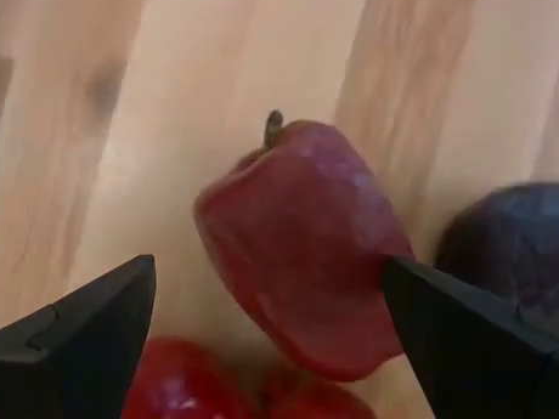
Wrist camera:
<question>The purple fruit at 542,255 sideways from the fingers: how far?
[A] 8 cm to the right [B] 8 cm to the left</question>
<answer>A</answer>
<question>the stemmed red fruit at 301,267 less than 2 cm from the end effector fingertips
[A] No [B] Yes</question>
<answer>B</answer>
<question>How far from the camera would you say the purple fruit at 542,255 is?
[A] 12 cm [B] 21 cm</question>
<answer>A</answer>
